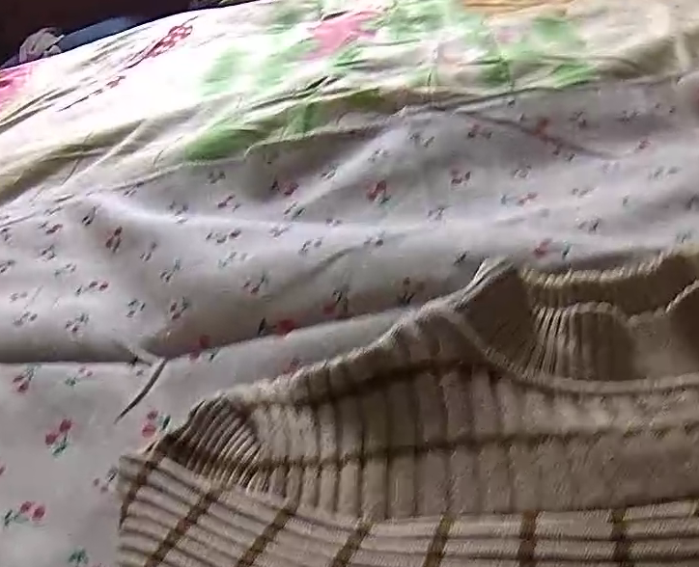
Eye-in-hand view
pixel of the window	no window visible
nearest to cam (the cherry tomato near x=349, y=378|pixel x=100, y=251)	not found
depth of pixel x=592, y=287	0.270 m
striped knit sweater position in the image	x=553, y=477
